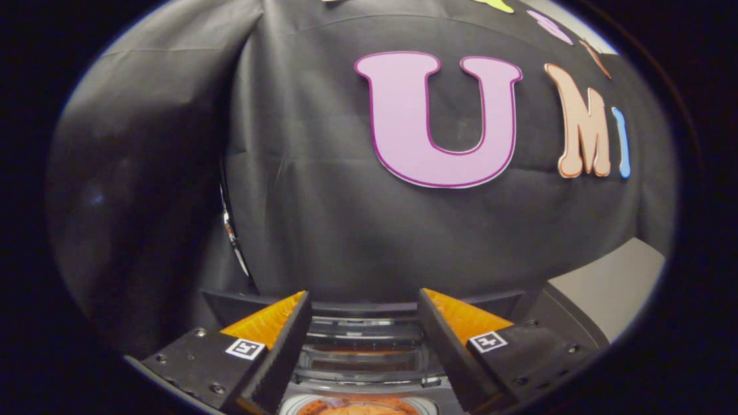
Query: please estimate depth for the shiny curved metal strip near (228,224)
Result: 34.0 cm.
Query: pixel (409,138) further from lens than pixel (199,151)
Result: Yes.
Query: depth from camera for pixel (339,212)
Result: 39.2 cm.
Query: Estimate the distance between the camera and pixel (368,126).
Result: 35.6 cm.
Query: dist the shiny curved metal strip near (228,224) to pixel (199,151)?
Result: 16.6 cm.
Query: How far back from the lens is pixel (275,55)?
Result: 26.2 cm.
